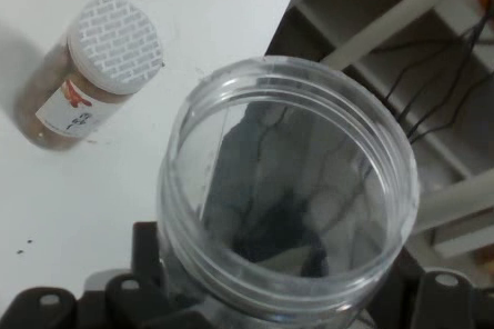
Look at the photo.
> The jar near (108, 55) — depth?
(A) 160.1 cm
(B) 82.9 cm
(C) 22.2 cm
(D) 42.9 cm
(D)
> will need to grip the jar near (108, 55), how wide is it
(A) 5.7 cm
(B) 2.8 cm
(A)
